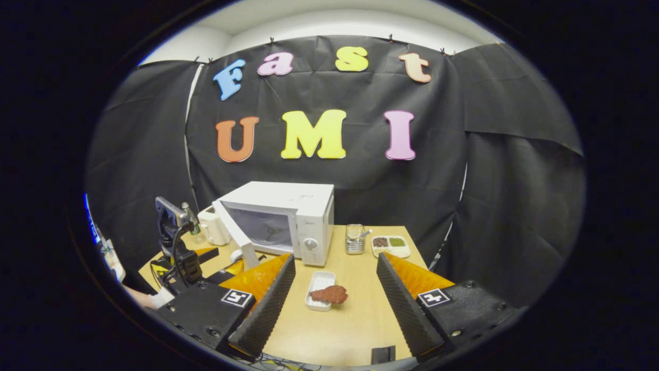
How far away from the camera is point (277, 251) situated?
57.3 cm

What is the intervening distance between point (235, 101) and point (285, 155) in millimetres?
546

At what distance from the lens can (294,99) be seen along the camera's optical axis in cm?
83.5

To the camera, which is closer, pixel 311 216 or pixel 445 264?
pixel 311 216

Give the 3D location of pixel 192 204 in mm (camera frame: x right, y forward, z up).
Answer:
(-967, 880, -143)

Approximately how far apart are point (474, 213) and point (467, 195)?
0.434 ft

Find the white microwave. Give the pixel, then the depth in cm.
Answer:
(302,207), 50.3 cm

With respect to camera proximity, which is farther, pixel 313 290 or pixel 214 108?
pixel 214 108

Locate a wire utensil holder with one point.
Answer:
(354, 238)

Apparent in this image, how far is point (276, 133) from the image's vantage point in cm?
88.8

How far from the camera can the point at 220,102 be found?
0.788 m

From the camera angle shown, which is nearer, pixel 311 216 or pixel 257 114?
pixel 311 216

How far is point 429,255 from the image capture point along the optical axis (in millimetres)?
952

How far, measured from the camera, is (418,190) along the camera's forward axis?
2.806ft

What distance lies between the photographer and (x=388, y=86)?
75.0 centimetres

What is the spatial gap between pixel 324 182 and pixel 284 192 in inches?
13.00

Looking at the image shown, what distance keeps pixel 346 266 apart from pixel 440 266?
0.901 m

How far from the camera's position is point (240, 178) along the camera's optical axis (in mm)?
947

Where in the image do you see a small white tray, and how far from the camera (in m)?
[320,281], 0.449 m

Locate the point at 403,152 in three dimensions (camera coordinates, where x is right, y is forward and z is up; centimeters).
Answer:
(39.5, 82.6, 20.4)
